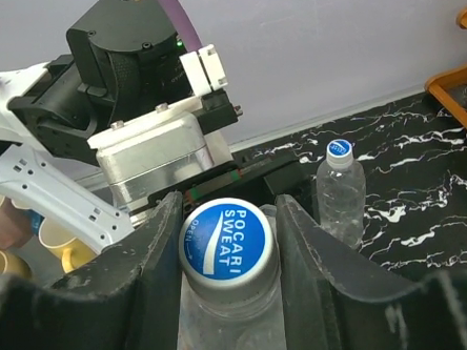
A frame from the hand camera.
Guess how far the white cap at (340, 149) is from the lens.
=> Roughly 49.3 cm from the viewpoint.
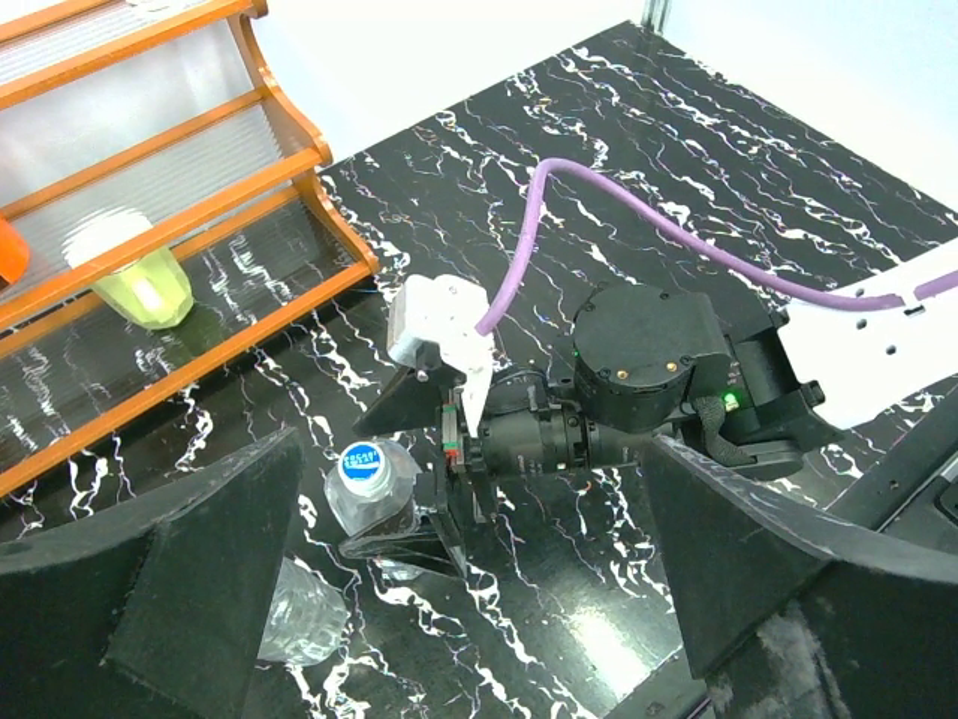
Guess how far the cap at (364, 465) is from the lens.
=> Roughly 36.2 cm from the viewpoint.
